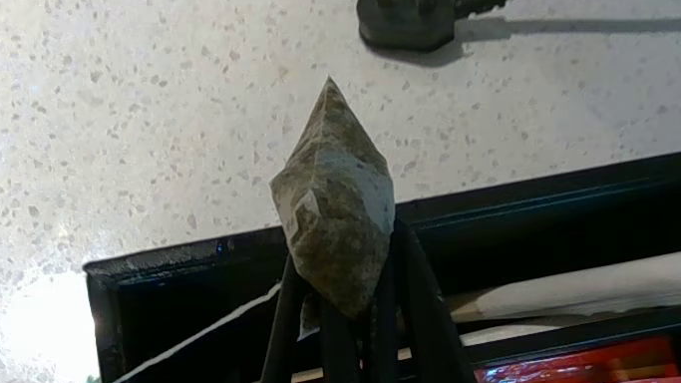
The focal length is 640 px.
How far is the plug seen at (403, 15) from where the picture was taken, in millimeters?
273

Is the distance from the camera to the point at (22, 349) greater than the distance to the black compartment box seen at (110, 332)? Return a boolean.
True

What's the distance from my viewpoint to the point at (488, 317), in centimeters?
18.7

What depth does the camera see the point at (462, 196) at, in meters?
0.162

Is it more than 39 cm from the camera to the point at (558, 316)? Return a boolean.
False

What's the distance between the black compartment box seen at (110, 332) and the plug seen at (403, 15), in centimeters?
18.3

